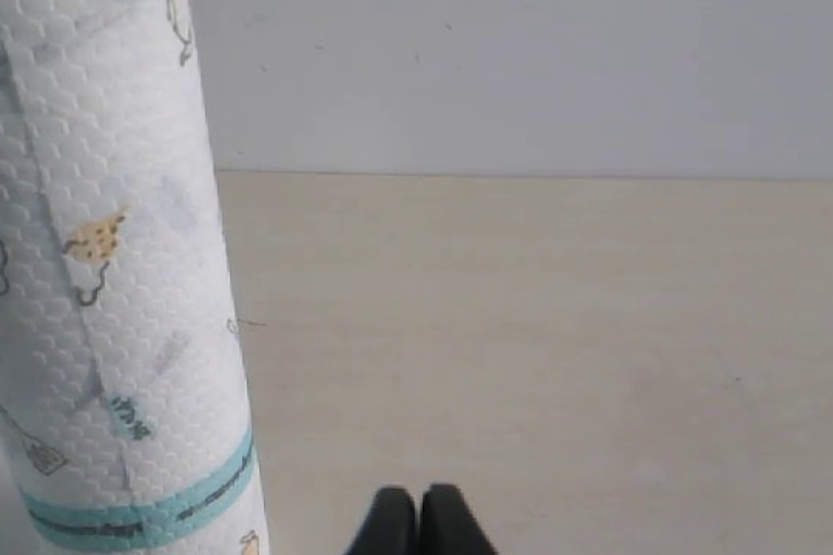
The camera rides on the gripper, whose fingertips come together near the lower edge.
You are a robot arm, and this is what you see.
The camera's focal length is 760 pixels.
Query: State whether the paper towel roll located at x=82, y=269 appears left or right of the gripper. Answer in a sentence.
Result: The lateral correction needed for the paper towel roll located at x=82, y=269 is to the left.
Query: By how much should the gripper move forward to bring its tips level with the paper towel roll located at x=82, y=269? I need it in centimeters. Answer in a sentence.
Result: The forward offset of the paper towel roll located at x=82, y=269 from the gripper's fingertips along the gripper's pointing direction is 9.5 centimeters.
